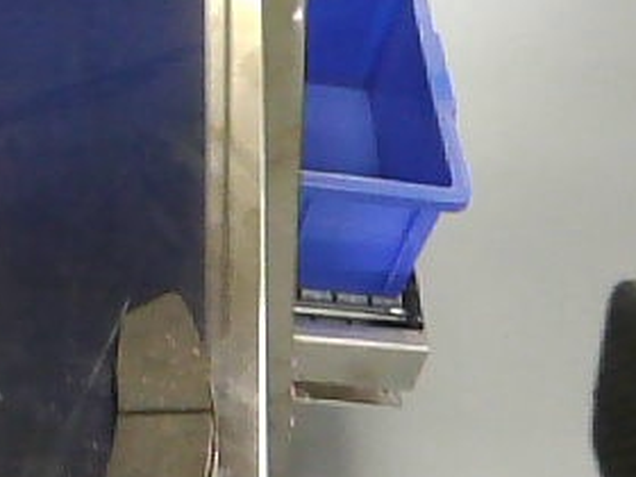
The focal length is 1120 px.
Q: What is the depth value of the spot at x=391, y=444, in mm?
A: It's about 1386 millimetres away.
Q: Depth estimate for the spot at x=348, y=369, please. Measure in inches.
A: I'd estimate 50 inches.
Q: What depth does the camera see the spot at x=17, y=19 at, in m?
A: It's about 0.52 metres away.
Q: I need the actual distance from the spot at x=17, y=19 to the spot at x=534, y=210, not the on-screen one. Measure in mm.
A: approx 1209 millimetres
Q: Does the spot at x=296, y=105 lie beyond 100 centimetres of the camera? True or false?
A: false
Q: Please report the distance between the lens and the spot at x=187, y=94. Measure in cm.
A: Maybe 49 centimetres.
